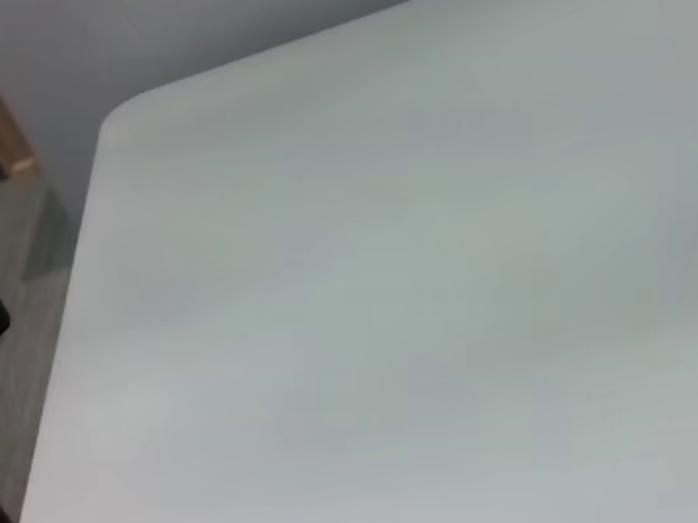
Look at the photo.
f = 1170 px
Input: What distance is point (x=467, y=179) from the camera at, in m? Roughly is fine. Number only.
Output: 0.51
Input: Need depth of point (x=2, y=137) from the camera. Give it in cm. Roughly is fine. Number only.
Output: 251
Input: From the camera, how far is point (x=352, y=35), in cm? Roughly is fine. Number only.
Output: 67
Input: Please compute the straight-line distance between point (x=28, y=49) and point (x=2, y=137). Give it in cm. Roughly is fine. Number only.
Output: 188
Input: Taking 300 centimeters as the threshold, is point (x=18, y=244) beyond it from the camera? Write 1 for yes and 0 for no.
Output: 0
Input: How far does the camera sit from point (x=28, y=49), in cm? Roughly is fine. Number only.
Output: 72
